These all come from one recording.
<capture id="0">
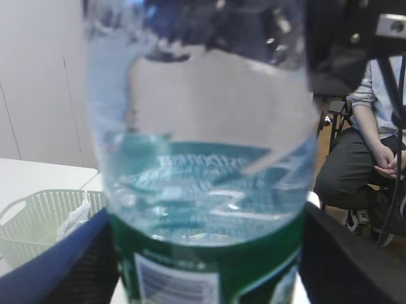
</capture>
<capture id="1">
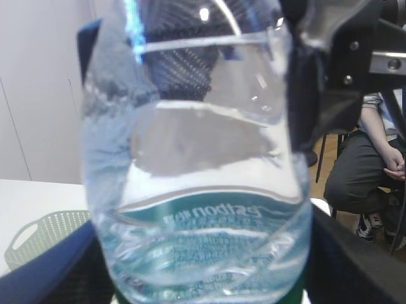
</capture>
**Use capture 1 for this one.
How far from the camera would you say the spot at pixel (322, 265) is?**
0.095 metres

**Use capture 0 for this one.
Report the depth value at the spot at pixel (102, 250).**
0.097 metres

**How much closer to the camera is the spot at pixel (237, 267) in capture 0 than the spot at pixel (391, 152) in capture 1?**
1.182 metres

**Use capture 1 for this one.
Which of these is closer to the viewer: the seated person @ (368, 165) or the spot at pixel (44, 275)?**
the spot at pixel (44, 275)

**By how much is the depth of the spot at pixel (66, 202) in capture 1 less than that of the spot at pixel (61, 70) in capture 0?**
0.621 metres

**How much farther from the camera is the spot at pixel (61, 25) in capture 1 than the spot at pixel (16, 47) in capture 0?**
0.218 metres

